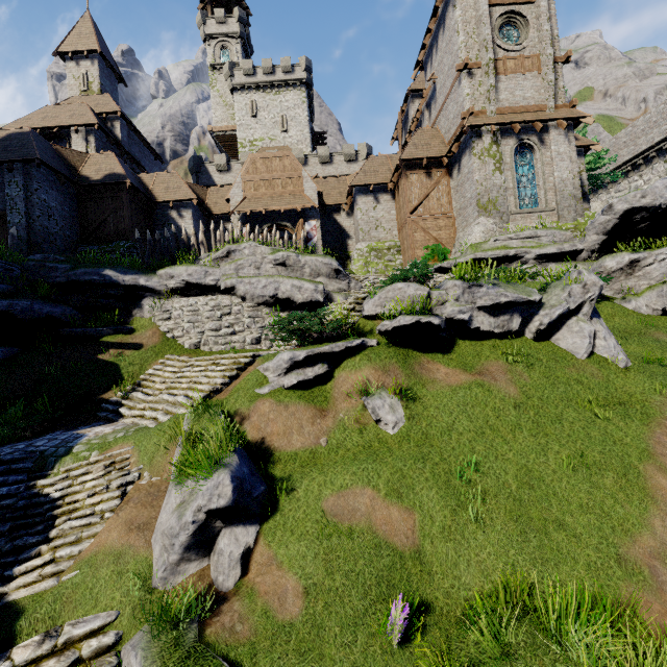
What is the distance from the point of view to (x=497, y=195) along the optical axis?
1855 centimetres

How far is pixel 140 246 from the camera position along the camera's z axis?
1767 centimetres

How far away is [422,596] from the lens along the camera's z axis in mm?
5848

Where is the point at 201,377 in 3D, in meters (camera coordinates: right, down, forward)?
(-4.52, 1.52, 11.44)

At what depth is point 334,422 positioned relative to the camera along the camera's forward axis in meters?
8.69

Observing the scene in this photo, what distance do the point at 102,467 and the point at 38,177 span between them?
1881 cm

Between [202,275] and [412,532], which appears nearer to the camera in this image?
[412,532]

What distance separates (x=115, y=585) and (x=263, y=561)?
2.54 m

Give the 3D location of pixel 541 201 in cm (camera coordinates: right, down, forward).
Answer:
(1178, -747, 1889)

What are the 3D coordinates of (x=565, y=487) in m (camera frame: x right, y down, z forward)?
(4.82, 3.19, 6.93)

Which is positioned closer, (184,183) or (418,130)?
(418,130)

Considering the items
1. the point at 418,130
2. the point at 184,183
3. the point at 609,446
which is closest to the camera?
the point at 609,446

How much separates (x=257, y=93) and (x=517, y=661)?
56249 mm

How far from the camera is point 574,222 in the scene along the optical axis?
1855 centimetres

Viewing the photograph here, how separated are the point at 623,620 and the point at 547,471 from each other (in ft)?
8.90

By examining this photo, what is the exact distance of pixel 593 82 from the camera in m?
78.8

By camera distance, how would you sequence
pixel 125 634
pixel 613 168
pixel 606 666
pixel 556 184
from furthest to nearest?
pixel 613 168 → pixel 556 184 → pixel 125 634 → pixel 606 666

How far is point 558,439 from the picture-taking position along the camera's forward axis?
7816 mm

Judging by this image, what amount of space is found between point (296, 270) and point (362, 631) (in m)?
14.0

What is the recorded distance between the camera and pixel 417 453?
25.2 feet

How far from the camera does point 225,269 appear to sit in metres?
16.2

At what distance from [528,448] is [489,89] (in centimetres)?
2006

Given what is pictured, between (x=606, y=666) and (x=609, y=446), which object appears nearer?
(x=606, y=666)
